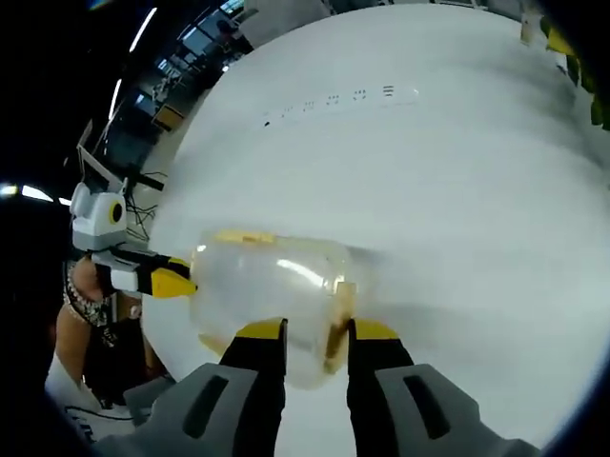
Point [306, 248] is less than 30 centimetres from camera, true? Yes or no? yes
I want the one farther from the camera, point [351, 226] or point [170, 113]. It would be point [170, 113].
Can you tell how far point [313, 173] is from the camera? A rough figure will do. Roughly 24 centimetres from the viewpoint.
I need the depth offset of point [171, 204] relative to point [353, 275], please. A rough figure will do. It's 28 centimetres farther away.
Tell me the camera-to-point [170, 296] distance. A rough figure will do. Its depth is about 15 centimetres.
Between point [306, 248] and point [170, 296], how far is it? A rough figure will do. Best guess: 15 centimetres.
